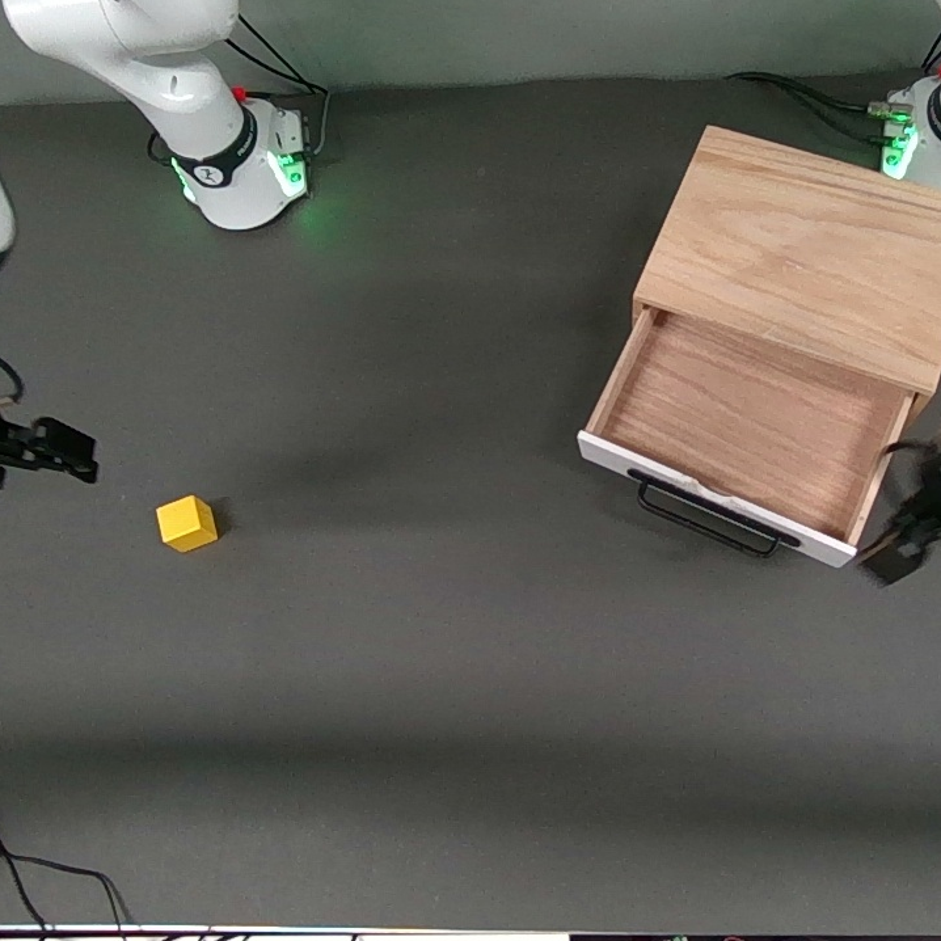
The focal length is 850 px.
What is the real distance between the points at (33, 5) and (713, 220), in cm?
77.6
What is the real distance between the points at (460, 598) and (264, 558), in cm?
25.7
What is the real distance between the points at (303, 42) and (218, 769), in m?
1.036
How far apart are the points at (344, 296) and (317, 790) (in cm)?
65.9
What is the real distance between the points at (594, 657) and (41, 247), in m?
1.020
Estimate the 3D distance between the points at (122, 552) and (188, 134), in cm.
54.3
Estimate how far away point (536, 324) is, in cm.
119.4
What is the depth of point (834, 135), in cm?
127.9
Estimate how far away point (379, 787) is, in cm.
98.7
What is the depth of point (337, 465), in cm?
113.0
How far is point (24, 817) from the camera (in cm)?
98.7
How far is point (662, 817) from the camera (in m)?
0.967
